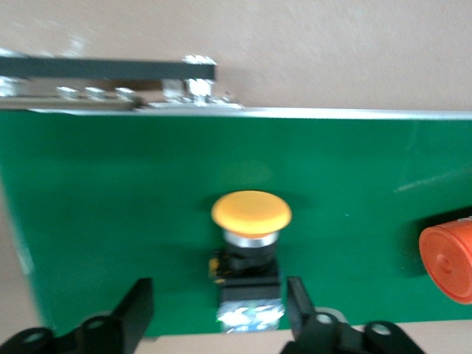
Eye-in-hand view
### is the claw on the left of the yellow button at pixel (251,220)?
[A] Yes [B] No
A

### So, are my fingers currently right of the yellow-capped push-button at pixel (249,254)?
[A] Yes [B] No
B

